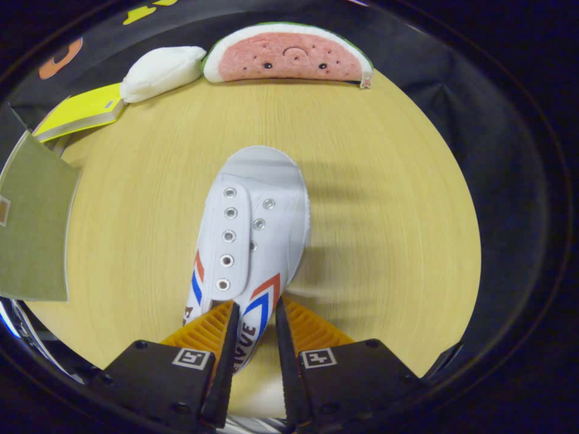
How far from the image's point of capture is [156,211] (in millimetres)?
172

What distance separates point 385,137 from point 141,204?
32.8 centimetres

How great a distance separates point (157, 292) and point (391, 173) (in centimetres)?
29.5

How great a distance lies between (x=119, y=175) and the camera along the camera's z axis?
7.26 inches

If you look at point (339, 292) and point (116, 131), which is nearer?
point (339, 292)

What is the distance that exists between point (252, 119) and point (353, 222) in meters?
0.191

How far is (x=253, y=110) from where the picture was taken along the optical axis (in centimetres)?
22.9

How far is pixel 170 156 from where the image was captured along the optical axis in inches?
7.83

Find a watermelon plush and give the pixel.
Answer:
[291, 56]

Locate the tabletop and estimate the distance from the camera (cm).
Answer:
[381,242], 17.9 cm

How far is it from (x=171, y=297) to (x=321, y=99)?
355mm

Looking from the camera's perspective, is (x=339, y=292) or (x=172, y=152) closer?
(x=339, y=292)

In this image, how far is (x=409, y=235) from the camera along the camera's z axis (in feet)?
0.604

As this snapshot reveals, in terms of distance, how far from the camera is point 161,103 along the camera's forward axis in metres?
0.240

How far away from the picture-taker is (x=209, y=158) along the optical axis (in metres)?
0.199

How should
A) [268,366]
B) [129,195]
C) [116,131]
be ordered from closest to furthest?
[268,366]
[129,195]
[116,131]

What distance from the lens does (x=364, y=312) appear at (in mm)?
155

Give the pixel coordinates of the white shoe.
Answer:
[251, 226]

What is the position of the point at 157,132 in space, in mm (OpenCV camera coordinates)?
(-190, -149, 214)

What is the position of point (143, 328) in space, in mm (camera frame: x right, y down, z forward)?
(-144, 134, 123)
